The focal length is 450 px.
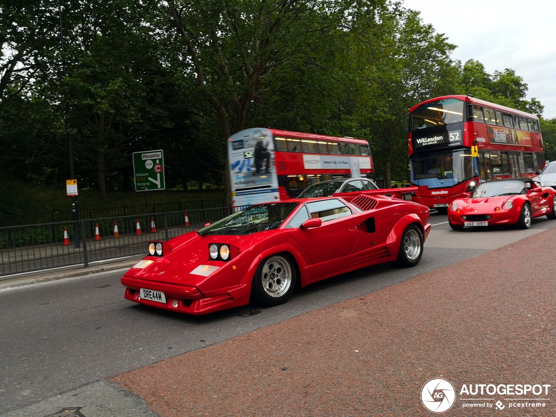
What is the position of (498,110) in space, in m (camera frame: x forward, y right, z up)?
(19.17, 9.40, 4.17)

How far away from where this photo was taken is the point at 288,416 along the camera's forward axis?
2705 millimetres

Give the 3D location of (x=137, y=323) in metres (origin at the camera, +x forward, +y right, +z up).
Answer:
(4.99, -1.55, -1.27)

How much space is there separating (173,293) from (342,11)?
16374 mm

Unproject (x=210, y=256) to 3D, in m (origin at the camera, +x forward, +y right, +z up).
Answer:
(5.05, -0.76, -0.53)

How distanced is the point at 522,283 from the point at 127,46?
17.1m

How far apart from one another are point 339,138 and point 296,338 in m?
16.2

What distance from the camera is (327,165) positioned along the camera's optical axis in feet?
60.3

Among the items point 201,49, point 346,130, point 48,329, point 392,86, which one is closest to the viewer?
point 48,329

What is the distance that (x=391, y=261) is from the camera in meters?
7.07

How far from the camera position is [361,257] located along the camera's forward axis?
6.42m

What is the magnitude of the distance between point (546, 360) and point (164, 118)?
2157 cm

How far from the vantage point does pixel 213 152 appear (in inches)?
1162

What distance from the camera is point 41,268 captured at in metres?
9.76

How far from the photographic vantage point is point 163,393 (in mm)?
3117

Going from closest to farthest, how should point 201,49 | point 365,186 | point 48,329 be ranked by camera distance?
point 48,329 → point 365,186 → point 201,49

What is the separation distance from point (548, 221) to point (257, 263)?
36.9 ft

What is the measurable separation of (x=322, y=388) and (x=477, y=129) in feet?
54.5

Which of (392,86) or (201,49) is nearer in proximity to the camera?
(201,49)

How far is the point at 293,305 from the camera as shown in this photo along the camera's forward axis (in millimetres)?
5312

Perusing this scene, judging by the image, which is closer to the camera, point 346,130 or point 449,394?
point 449,394

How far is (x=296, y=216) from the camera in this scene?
19.0 feet
